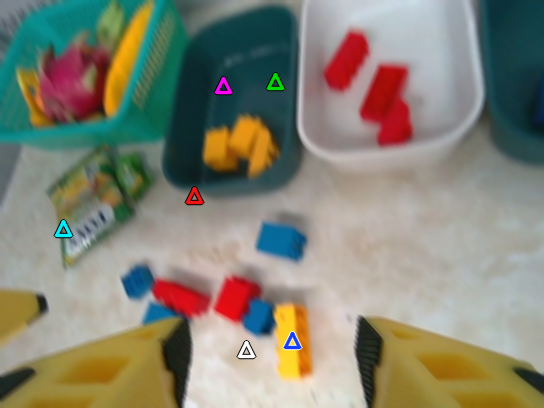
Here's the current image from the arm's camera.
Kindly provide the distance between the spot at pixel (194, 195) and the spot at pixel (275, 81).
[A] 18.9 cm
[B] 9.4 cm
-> [A]
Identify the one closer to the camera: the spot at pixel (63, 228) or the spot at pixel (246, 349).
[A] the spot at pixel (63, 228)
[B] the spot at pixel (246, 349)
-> [B]
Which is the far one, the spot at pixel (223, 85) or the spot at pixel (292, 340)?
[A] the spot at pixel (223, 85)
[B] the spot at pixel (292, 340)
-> [A]
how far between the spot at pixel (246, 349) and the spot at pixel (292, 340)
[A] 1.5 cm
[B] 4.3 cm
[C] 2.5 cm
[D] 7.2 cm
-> [D]
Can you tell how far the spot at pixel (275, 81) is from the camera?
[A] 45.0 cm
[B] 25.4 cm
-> [A]
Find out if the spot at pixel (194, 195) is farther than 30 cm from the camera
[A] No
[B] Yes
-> [B]
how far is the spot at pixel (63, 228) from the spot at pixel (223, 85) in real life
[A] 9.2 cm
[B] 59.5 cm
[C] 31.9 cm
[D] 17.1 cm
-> [C]
